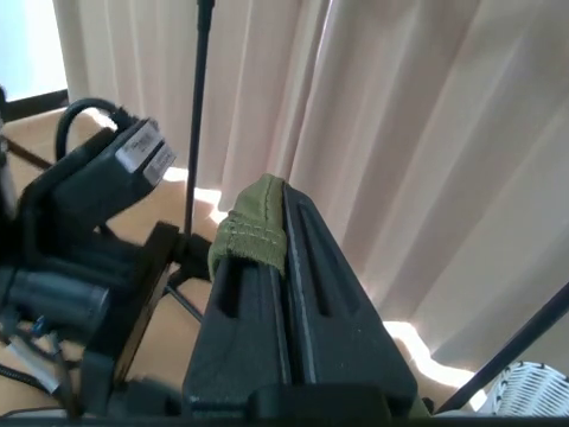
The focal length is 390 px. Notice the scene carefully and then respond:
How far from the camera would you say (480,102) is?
73.3 cm

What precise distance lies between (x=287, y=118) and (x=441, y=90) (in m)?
0.375

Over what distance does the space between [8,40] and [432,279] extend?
182.5 cm

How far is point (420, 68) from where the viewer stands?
2.435 ft

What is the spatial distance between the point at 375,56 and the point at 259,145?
406 mm

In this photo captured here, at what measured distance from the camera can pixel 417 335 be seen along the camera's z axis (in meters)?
1.076

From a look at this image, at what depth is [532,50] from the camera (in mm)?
652

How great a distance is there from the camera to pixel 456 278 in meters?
0.962

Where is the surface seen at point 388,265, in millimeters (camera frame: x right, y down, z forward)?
(277, 139, 1066)

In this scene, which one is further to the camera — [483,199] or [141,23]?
[141,23]

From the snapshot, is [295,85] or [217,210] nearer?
[295,85]

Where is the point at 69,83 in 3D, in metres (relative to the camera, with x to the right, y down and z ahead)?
(-0.878, -0.531, 1.473)

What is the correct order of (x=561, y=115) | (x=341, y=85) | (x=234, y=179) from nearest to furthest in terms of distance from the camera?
(x=561, y=115), (x=341, y=85), (x=234, y=179)

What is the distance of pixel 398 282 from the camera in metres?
1.059

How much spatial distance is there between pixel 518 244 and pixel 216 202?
87.1cm

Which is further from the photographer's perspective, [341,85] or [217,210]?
[217,210]

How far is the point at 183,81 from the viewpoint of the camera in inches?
44.02

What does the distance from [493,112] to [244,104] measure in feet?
1.867

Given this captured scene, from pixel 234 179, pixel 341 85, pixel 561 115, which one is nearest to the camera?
pixel 561 115

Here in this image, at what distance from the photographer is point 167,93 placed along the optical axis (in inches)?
46.45

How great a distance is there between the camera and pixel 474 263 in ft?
2.997

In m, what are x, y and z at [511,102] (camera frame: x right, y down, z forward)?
(0.393, -0.193, 0.703)
